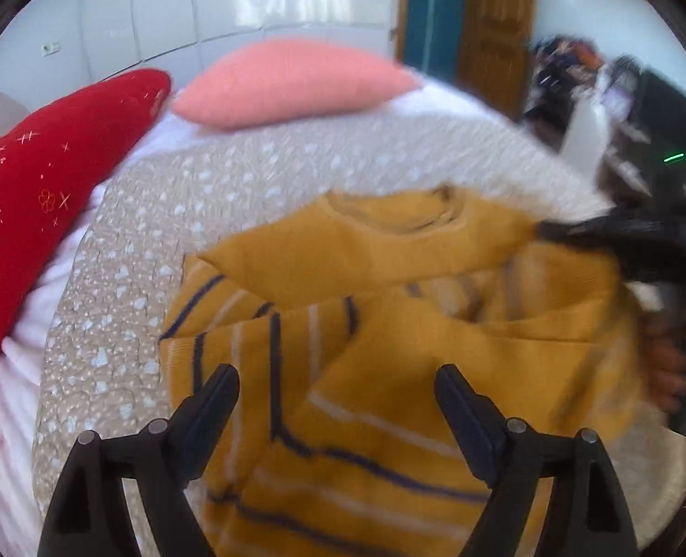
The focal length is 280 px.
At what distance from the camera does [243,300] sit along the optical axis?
0.172 metres

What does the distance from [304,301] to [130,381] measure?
0.141 m

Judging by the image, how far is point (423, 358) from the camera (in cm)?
12.2

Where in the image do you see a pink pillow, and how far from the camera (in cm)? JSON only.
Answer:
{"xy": [290, 83], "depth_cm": 34.6}

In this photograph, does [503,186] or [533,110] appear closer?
[503,186]

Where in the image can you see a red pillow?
(42, 189)

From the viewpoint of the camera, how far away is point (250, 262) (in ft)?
0.655

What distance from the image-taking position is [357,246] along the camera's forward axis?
0.694ft

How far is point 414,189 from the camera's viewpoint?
285mm

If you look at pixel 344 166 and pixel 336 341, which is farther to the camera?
pixel 344 166

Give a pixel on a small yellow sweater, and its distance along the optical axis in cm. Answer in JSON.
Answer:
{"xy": [386, 349], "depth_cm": 12.5}

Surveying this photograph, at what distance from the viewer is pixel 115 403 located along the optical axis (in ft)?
0.439

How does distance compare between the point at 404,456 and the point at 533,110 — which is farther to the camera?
the point at 533,110

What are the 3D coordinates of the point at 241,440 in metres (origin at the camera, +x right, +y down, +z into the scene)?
(-0.051, 0.082, 0.119)

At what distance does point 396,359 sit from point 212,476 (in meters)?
0.115

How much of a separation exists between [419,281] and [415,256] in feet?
0.085

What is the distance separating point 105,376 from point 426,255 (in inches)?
10.42

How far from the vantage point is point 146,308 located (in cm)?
18.8

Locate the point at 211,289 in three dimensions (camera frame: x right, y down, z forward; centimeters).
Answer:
(-8.7, 0.7, 17.2)

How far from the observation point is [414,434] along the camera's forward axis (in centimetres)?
10.9
